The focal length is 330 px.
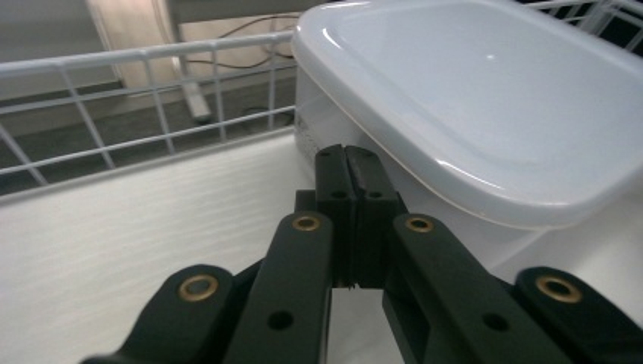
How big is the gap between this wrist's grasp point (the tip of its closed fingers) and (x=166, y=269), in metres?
0.280

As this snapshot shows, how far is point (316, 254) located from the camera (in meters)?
0.064

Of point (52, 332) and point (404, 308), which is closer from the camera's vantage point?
point (404, 308)

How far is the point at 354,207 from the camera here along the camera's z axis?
0.277ft

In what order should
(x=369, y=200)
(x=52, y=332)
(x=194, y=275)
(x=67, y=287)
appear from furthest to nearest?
(x=67, y=287)
(x=52, y=332)
(x=369, y=200)
(x=194, y=275)

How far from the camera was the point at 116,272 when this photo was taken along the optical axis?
1.032ft

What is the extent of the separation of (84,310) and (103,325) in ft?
0.082

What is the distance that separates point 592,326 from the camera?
0.165ft

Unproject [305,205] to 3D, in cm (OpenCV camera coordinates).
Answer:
(-0.4, 0.6, 9.0)

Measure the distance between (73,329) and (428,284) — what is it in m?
0.336

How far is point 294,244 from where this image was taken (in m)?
0.067

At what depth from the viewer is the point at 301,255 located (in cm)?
6.4

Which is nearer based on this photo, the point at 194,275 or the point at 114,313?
the point at 194,275

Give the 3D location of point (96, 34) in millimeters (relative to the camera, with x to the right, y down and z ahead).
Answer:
(-865, -569, 1253)

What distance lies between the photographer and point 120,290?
0.304m

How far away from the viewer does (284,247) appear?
0.217 ft

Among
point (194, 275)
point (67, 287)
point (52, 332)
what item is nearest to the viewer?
point (194, 275)

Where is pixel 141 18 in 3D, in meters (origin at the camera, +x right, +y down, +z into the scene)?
(-1.027, -0.933, 1.864)

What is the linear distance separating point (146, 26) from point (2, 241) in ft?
6.178

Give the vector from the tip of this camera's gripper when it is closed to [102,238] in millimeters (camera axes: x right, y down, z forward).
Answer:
(-234, 56, 223)

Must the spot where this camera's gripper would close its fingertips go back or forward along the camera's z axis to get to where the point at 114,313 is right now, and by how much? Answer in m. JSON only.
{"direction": "forward", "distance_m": 0.179}

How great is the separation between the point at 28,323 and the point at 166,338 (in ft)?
1.098

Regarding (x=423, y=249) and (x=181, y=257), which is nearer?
(x=423, y=249)

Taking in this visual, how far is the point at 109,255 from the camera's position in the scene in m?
0.325

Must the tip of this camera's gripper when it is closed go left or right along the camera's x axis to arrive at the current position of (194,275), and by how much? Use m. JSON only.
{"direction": "left", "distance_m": 0.034}
